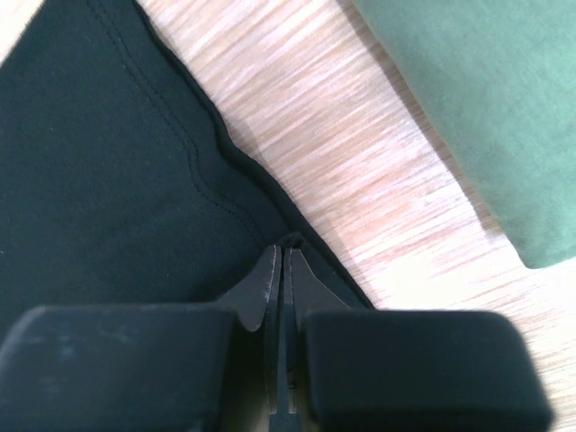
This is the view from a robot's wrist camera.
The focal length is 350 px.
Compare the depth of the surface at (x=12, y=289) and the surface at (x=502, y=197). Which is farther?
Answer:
surface at (x=12, y=289)
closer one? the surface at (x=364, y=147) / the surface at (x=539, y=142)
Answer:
surface at (x=539, y=142)
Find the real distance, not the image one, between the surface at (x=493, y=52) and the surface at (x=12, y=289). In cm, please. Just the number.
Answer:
28.1
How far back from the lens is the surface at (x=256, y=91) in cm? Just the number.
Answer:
15.8
